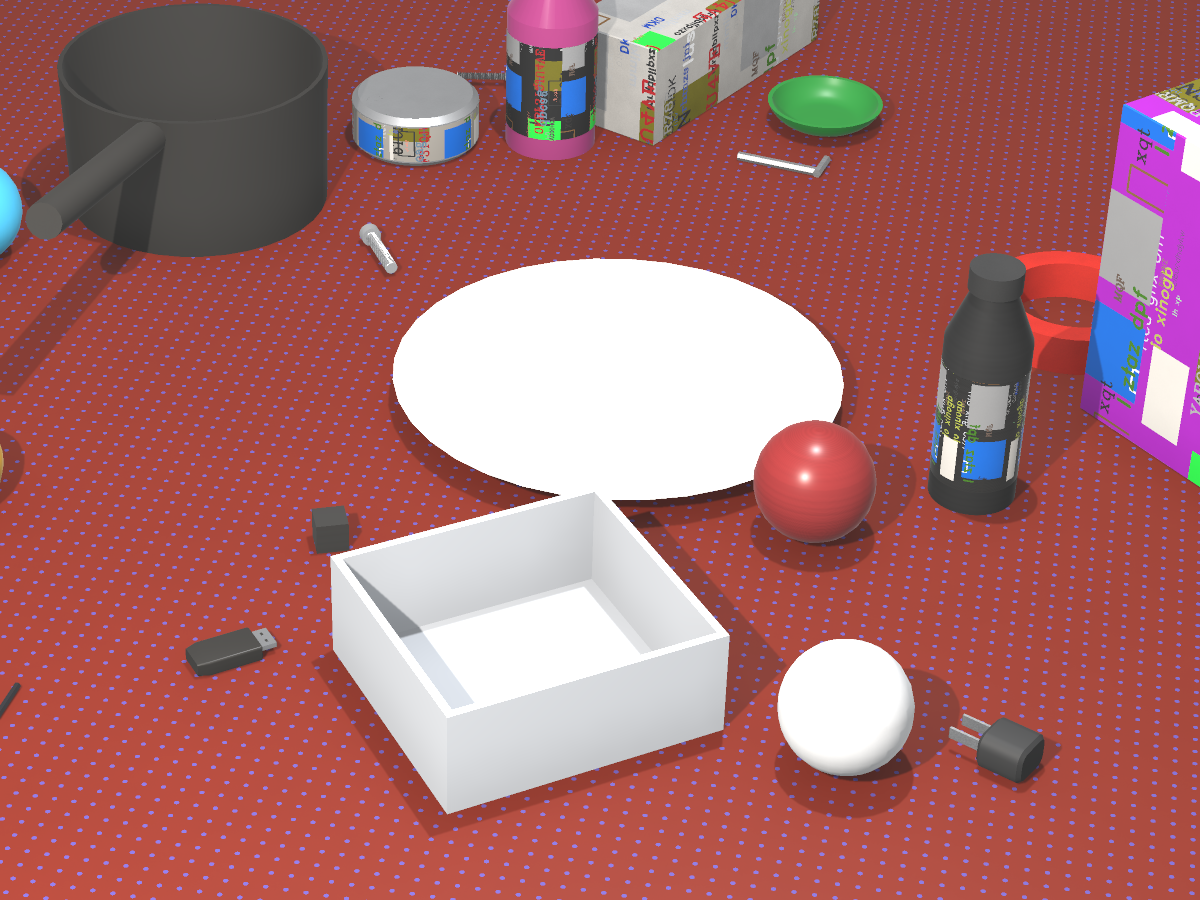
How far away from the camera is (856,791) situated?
1.429 meters

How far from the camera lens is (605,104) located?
1987 mm

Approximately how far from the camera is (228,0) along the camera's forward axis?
2.150 meters

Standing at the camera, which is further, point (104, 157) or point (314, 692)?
point (104, 157)

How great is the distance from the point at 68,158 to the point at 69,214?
0.224 metres

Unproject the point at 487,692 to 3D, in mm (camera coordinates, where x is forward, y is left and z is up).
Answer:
(1480, 57, -122)

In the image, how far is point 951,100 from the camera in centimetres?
204.9

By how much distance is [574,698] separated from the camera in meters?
1.406

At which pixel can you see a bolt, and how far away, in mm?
(377,246), 1838 mm

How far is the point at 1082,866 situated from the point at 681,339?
0.494m

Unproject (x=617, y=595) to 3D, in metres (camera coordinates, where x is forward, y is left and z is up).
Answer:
(1.536, -0.009, -0.076)

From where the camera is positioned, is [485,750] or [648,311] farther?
[648,311]

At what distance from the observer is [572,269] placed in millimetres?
1807

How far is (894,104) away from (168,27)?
50.3 centimetres

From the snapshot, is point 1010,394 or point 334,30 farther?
point 334,30

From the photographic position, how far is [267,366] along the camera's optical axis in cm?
173.5

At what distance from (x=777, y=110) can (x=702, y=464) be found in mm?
426

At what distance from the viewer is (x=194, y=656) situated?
1490mm

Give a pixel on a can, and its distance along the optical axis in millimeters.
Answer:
(415, 116), 1930 millimeters
